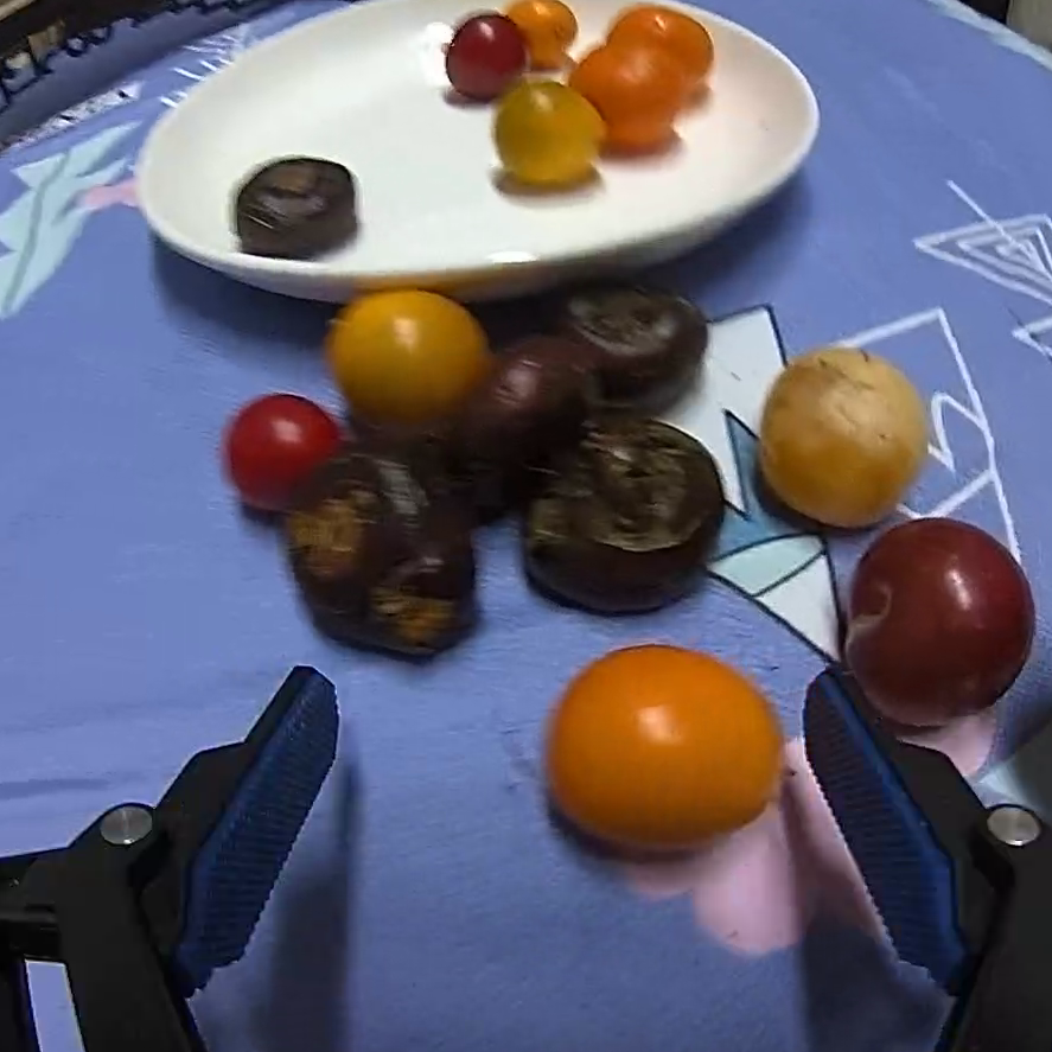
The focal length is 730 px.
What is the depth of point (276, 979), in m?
0.106
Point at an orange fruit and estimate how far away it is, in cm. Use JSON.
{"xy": [661, 744], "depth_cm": 10.7}
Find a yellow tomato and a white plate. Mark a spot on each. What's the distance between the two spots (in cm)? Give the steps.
Yellow tomato: pixel (407, 356), depth ≈ 15.9 cm
White plate: pixel (364, 103), depth ≈ 28.3 cm
Gap in the image plane ≈ 15.2 cm
Depth gap = 28.3 - 15.9 = 12.4 cm
Total distance = sqrt(gap in the image plane^2 + depth gap^2) = sqrt(15.2^2 + 12.4^2) = 19.6 cm
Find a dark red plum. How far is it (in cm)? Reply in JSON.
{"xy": [941, 619], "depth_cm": 11.3}
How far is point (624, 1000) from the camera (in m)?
0.106
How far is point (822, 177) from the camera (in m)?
0.253
